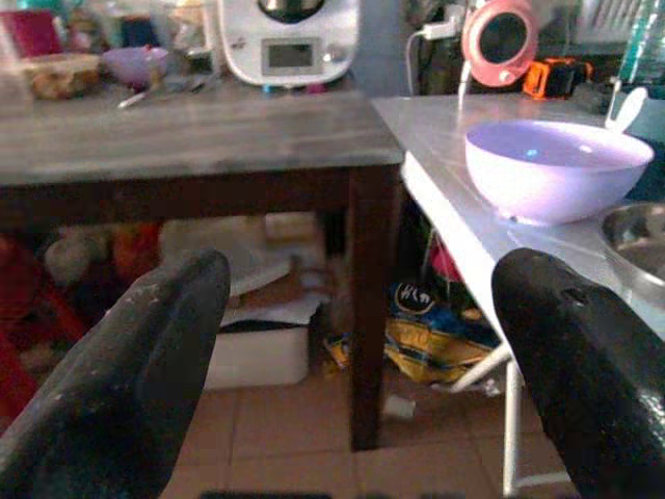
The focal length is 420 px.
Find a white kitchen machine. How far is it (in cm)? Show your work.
Pixel: (281, 42)
Endpoints: (223, 43), (357, 43)
Size in pixels = 357 - 223 = 134 px
Real size ~ 26.8 cm
Depth = focal length * real size / size in pixels = 420 * 26.8 / 134 = 84.0 cm
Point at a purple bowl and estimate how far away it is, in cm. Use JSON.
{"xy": [128, 64], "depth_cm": 88.8}
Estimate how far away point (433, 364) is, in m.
0.924
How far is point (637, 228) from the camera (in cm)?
31.3
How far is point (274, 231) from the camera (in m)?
1.169
